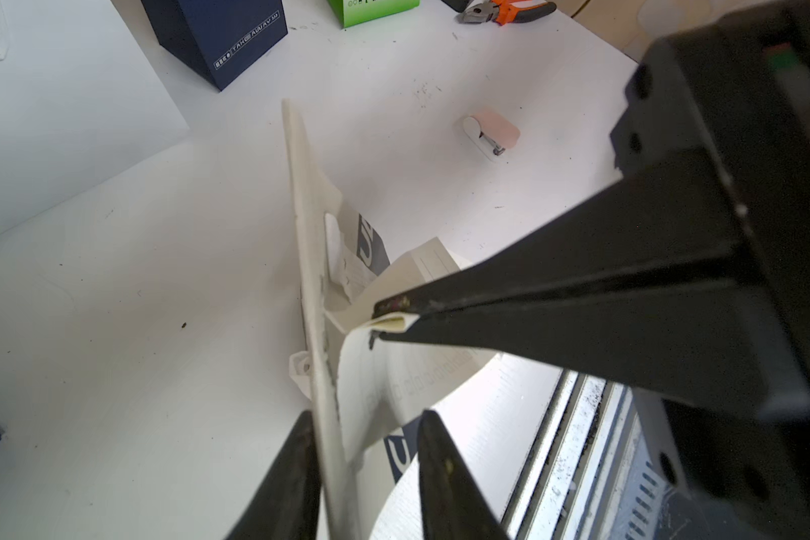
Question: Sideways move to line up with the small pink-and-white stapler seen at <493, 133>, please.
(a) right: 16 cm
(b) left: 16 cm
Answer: a

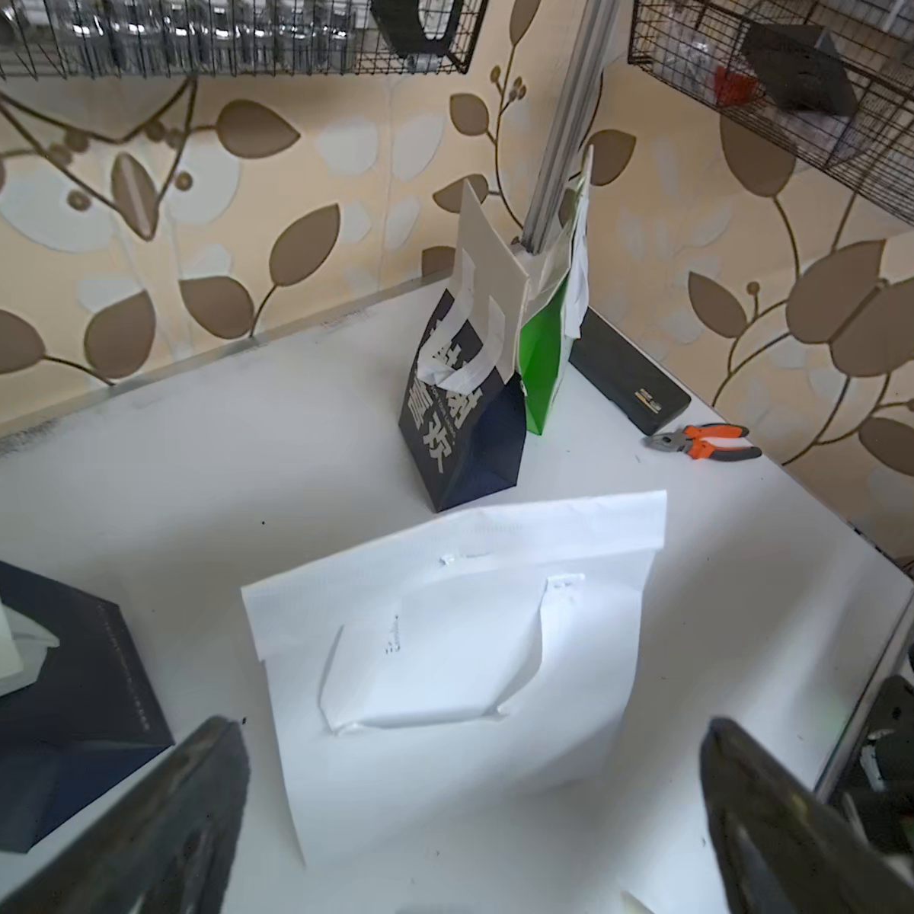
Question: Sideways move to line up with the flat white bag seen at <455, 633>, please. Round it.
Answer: left: 1 cm

